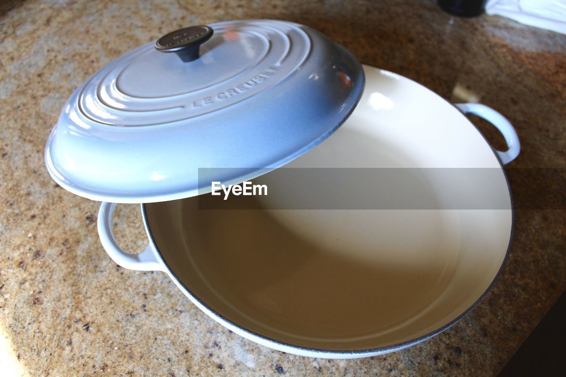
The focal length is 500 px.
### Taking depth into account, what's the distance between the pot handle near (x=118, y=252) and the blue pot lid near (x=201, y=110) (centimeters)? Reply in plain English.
A string stretched from the pot handle near (x=118, y=252) to the blue pot lid near (x=201, y=110) would measure 13.3 cm.

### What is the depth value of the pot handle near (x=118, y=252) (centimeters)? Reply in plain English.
The camera sees the pot handle near (x=118, y=252) at a depth of 40.3 cm.

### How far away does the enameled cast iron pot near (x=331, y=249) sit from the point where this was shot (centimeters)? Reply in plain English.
The distance from the camera to the enameled cast iron pot near (x=331, y=249) comes out to 46.8 cm.

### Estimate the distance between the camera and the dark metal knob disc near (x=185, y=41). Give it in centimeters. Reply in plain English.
The estimated depth of the dark metal knob disc near (x=185, y=41) from the camera is 41.7 cm.

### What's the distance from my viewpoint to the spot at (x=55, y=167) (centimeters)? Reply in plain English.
The camera depth at the spot at (x=55, y=167) is 40.7 cm.

